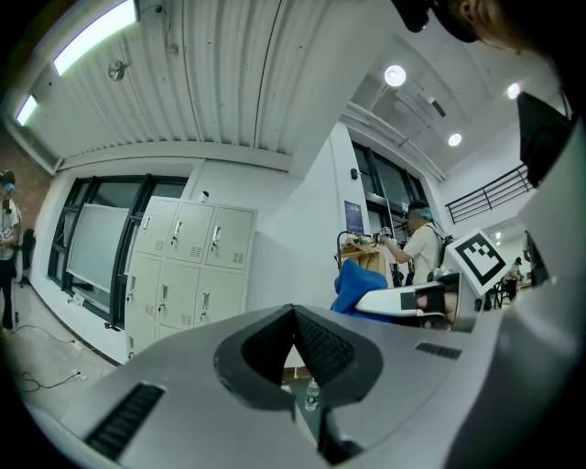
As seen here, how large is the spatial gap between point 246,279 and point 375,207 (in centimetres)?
278.1

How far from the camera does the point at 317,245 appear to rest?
1560 millimetres

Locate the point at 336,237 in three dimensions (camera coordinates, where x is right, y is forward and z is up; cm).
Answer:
(54.4, 166.3, -1.5)

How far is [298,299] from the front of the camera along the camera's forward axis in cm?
133.0

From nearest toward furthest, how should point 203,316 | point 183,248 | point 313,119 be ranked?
point 203,316 → point 183,248 → point 313,119

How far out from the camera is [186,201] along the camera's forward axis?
0.88m

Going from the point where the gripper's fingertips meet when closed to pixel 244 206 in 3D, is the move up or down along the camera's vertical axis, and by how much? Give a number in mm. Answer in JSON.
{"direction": "up", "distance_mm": 385}

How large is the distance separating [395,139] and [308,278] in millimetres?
4607

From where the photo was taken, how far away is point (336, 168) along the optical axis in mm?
2071

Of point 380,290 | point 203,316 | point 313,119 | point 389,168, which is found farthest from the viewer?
point 389,168

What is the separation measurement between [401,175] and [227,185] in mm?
5165

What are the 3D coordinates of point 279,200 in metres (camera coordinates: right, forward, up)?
(-0.151, 1.607, 0.432)

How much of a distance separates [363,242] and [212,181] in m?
1.75

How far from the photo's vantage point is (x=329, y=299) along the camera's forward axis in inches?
55.60

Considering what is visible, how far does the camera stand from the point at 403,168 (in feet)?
11.91

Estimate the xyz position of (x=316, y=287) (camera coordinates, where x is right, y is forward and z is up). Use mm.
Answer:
(255, 1416, -542)

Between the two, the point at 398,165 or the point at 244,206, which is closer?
the point at 244,206

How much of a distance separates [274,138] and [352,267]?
1814 mm

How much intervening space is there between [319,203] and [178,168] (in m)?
2.00

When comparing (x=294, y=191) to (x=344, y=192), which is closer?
(x=294, y=191)

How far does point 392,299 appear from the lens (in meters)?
0.12

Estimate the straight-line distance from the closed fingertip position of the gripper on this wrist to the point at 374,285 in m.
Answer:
0.10

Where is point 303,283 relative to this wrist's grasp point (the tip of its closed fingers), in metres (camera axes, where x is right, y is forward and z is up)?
(0.107, 1.283, -0.437)

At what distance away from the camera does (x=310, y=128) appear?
1.11 m

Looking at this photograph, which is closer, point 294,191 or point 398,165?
point 294,191

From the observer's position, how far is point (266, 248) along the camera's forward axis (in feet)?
4.59

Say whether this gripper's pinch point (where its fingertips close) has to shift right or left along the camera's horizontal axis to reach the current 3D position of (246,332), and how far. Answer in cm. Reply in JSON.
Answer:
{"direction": "left", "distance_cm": 3.3}
